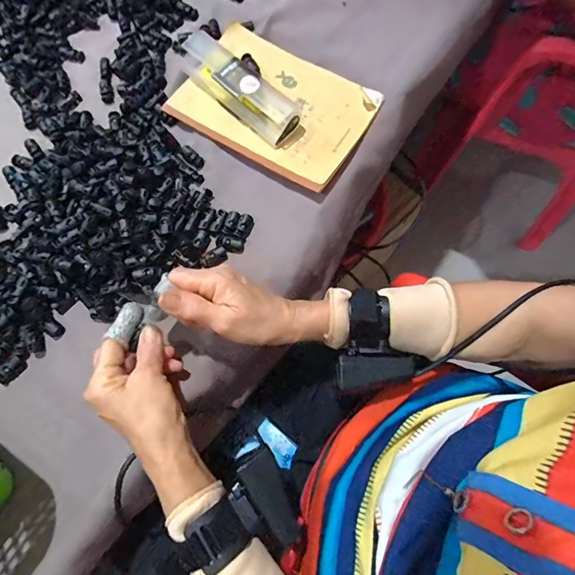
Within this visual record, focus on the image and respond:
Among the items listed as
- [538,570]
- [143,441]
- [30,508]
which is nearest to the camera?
[538,570]

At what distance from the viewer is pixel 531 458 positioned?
0.228 metres

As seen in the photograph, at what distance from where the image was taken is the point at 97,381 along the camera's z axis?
30.8cm

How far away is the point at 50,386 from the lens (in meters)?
0.372

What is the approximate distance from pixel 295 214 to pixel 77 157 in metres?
0.236

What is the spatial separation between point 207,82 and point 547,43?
0.457 m

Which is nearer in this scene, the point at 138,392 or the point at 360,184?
the point at 138,392

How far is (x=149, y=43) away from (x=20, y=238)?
28.2 centimetres

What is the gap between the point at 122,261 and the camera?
38.4 cm

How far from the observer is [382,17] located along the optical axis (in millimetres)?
500

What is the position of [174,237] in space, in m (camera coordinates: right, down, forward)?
(-0.114, -0.051, 0.401)

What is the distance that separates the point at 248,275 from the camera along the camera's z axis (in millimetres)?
443

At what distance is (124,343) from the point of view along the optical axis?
33.3cm

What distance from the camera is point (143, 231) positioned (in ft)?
1.288

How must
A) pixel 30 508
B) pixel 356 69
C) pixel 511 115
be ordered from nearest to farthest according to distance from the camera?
pixel 30 508
pixel 356 69
pixel 511 115

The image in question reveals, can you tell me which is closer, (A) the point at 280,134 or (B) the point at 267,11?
(A) the point at 280,134

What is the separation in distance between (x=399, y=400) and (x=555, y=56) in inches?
20.37

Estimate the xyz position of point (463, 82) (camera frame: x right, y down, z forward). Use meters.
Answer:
(0.284, -0.332, 0.646)

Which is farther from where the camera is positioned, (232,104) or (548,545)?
(232,104)

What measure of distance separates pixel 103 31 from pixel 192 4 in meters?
0.117

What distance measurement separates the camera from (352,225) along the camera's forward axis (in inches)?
17.89

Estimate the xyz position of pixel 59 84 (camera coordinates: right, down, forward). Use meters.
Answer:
(-0.269, -0.239, 0.471)

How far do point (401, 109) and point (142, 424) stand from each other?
41.9 centimetres
